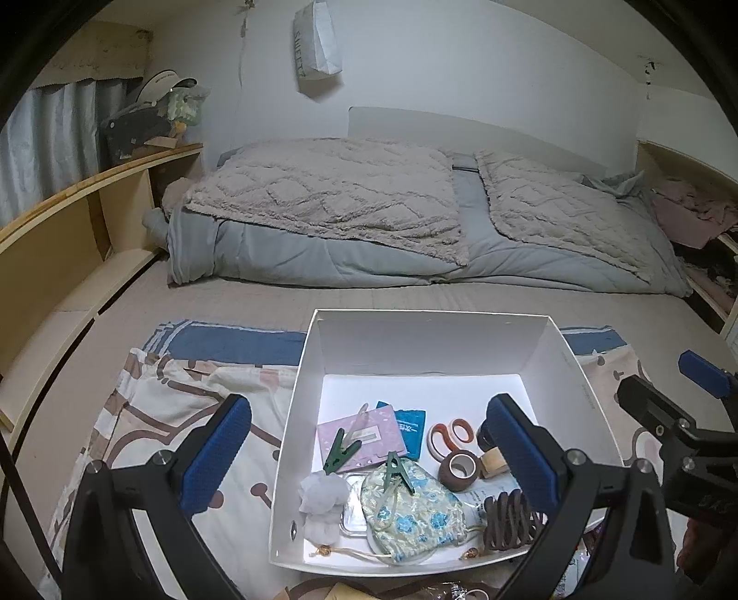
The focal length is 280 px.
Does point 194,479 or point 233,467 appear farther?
point 233,467

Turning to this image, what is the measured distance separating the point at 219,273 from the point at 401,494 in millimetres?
589

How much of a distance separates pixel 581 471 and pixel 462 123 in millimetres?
1064

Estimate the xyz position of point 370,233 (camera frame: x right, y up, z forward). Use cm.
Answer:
(0.9, 18.5, 61.4)

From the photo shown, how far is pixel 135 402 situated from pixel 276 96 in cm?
98.3

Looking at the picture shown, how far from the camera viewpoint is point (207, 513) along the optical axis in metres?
0.218

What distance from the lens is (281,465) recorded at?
0.605ft

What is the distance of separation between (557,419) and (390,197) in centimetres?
57.0

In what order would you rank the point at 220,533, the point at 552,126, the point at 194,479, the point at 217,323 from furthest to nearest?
1. the point at 552,126
2. the point at 217,323
3. the point at 220,533
4. the point at 194,479

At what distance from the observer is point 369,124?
2.630 feet

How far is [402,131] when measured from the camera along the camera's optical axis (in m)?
0.814

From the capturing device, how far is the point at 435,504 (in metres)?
0.231

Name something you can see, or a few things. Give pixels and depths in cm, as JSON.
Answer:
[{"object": "white cardboard box", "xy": [429, 342], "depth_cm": 34.8}, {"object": "patterned cloth", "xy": [185, 416], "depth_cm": 30.7}, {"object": "brown tape roll", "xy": [459, 469], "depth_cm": 25.8}, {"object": "pink card", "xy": [369, 434], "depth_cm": 30.1}, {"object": "floral pouch", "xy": [415, 513], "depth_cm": 22.8}]

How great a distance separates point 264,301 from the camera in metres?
0.558

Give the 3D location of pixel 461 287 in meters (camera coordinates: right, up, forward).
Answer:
(0.226, 0.067, 0.643)

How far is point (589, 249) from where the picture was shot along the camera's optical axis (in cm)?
62.9

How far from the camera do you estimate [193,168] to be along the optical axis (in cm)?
83.7

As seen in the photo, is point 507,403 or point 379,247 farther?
point 379,247
